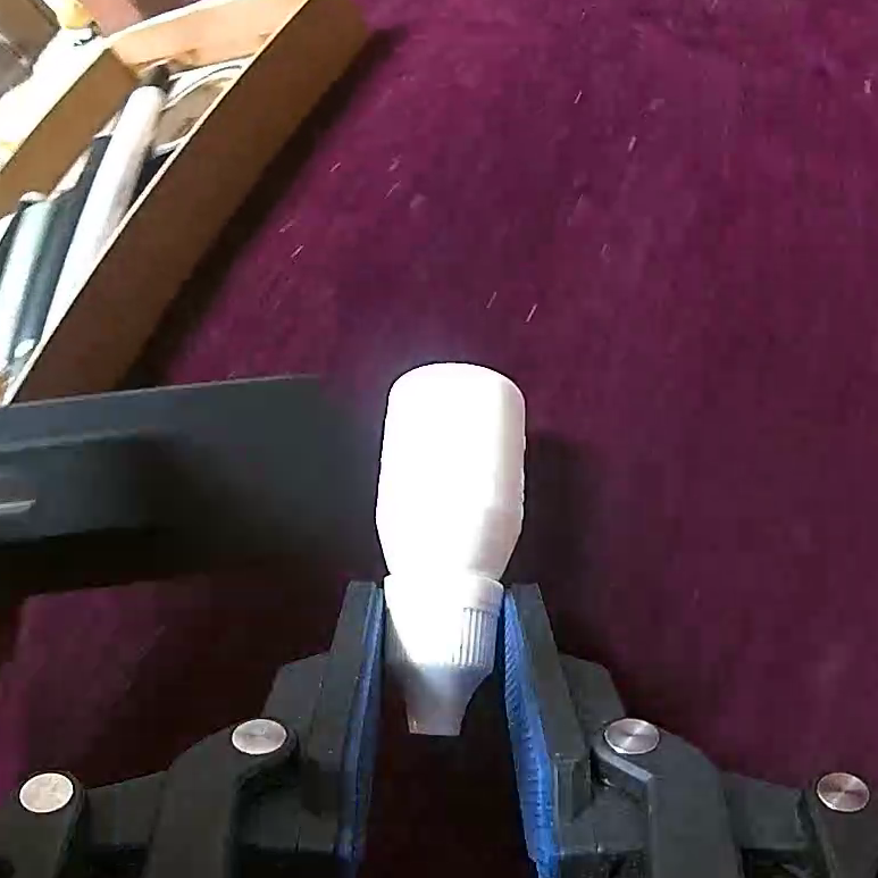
If a pan meant to centre the cardboard box at <209, 152> went the wrong way, which edge of the view would the cardboard box at <209, 152> drift toward, left or right? Left.
Is the purple cloth at <843, 266> neither left of the centre nor in the exact middle of the photo? Yes.
